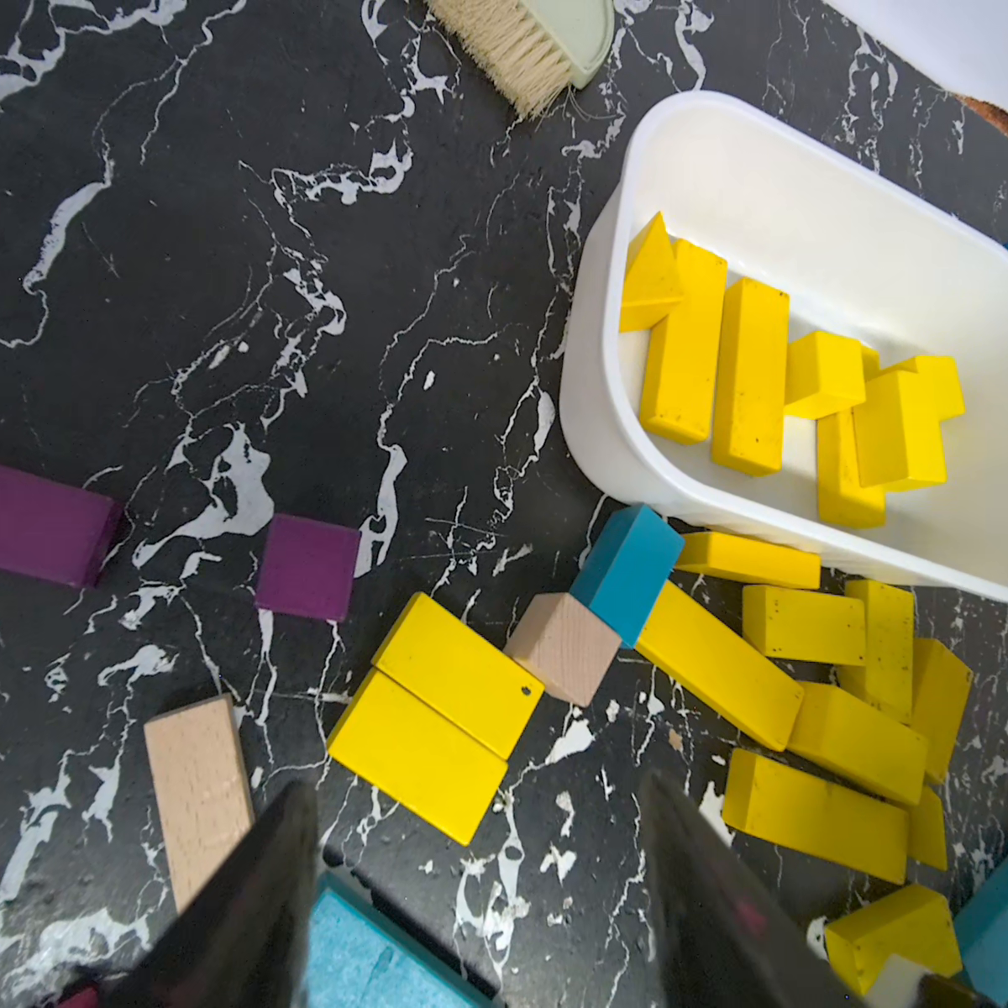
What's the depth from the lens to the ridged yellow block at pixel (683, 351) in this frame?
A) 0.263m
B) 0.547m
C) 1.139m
A
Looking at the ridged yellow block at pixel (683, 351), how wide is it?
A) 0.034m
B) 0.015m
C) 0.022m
A
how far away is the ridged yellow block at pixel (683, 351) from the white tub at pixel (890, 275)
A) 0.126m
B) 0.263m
A
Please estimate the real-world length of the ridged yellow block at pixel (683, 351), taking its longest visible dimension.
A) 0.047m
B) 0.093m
B
